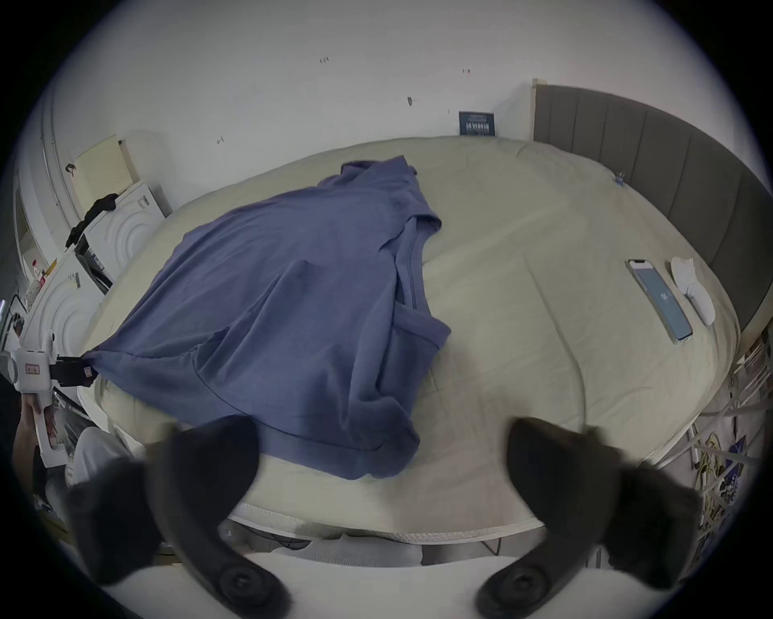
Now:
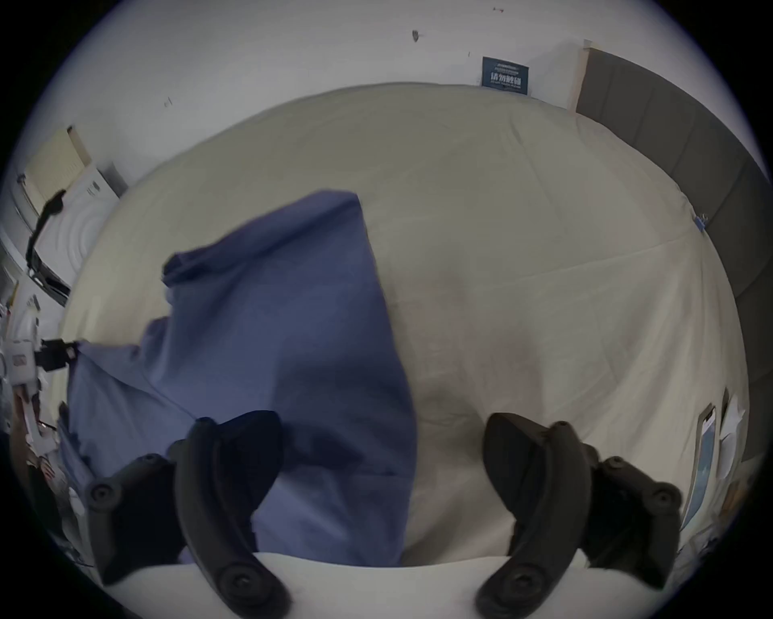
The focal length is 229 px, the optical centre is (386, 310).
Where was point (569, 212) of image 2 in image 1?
[487, 183]
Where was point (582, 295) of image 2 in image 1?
[486, 203]
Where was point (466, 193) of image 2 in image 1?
[433, 183]
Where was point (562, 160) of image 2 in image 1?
[494, 166]
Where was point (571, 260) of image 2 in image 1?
[482, 195]
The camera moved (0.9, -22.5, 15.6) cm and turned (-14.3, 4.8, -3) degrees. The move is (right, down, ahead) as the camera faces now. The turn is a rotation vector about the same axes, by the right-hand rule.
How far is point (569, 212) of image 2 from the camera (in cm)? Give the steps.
In image 1: (487, 183)
Lens distortion: too large to triangulate
Estimated depth ≈ 15.3 cm
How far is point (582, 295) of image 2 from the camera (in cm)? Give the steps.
In image 1: (486, 203)
Lens distortion: too large to triangulate
Estimated depth ≈ 12.0 cm
